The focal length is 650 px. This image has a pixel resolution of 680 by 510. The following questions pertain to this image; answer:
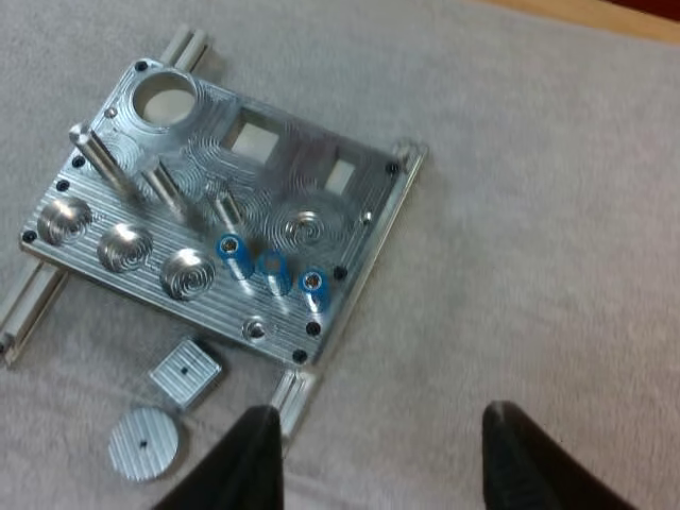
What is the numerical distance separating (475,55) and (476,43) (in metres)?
0.01

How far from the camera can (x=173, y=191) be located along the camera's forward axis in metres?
0.49

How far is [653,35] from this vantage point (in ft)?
2.00

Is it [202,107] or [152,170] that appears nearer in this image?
[152,170]

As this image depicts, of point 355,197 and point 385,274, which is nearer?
point 355,197

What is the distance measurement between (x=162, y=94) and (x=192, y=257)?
0.504 feet

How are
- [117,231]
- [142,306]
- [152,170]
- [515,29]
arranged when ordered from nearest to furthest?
1. [152,170]
2. [117,231]
3. [142,306]
4. [515,29]

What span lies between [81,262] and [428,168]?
0.959ft

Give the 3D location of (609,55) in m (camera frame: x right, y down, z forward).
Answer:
(0.240, -0.193, 0.601)

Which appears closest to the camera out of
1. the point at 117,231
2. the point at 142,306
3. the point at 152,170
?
the point at 152,170

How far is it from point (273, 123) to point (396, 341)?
0.20 m

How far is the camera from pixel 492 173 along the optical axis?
1.844 feet

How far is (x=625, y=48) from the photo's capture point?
0.60m

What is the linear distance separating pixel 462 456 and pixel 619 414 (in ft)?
0.41

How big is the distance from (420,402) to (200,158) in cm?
25.4

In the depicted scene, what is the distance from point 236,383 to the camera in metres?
0.51

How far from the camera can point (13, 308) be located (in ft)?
1.66

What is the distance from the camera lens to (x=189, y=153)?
507mm

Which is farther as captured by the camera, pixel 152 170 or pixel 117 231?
pixel 117 231

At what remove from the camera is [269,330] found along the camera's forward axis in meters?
0.46

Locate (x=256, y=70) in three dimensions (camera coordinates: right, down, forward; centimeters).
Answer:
(-8.4, -18.0, 60.0)

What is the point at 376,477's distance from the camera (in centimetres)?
48.1

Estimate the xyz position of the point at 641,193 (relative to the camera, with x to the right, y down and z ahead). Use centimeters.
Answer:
(24.9, -6.1, 55.4)
